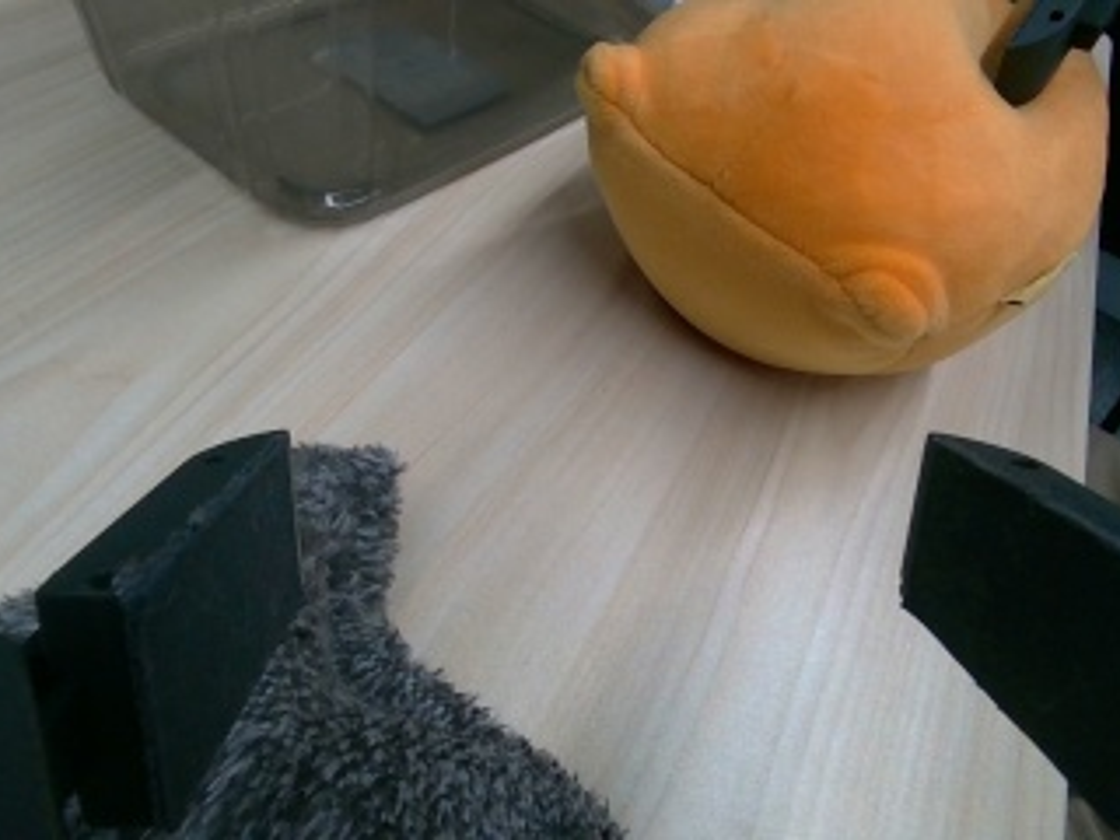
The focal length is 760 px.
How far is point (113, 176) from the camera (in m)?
0.241
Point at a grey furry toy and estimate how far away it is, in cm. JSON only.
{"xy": [372, 750], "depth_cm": 11.2}
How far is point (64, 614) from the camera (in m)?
0.062
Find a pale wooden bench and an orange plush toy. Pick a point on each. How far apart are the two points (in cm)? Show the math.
Pale wooden bench: pixel (5, 299), depth ≈ 20.3 cm
Orange plush toy: pixel (824, 194), depth ≈ 17.0 cm
Offset across the image ≈ 20.8 cm
Depth offset = 20.3 − 17.0 = 3.3 cm
Straight-line distance = √(offset across the image² + depth offset²) = √(20.8² + 3.3²) = 21.1 cm
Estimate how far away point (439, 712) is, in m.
0.139
